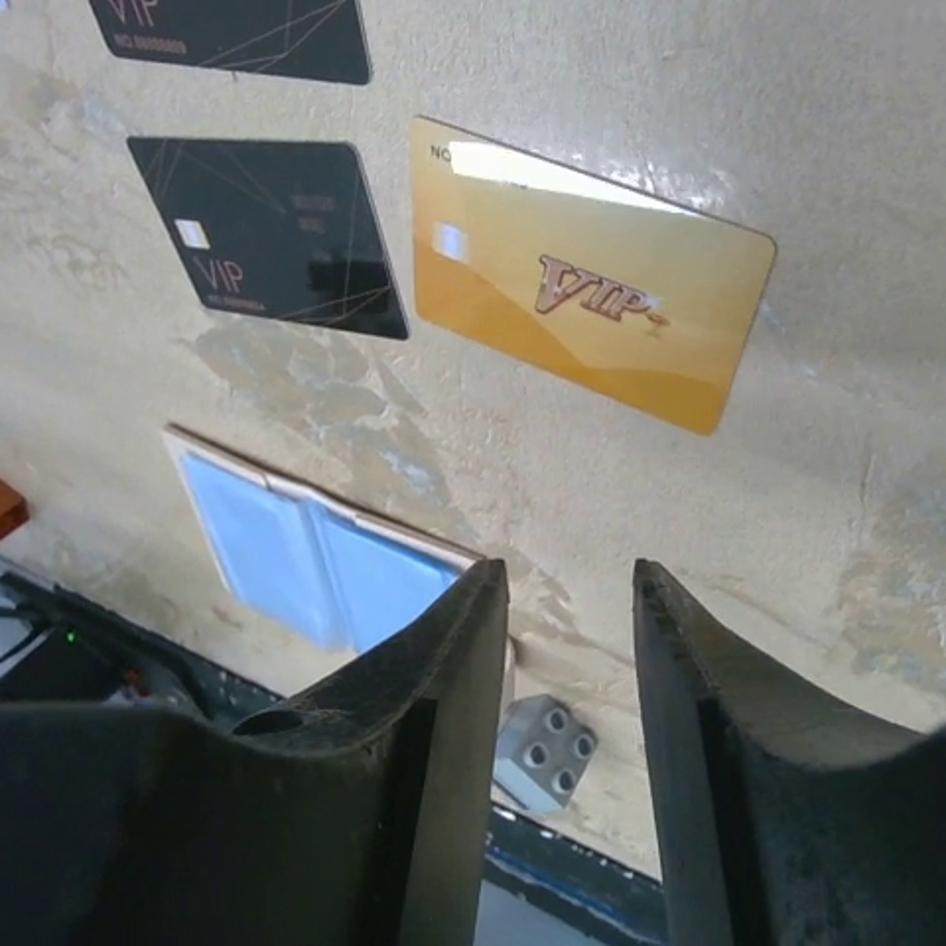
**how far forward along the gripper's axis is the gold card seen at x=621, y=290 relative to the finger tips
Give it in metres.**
0.062

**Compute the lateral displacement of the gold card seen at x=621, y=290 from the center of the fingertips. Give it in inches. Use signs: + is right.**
+0.5

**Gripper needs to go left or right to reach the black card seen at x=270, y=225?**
left

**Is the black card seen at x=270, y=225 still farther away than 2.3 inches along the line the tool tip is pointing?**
yes

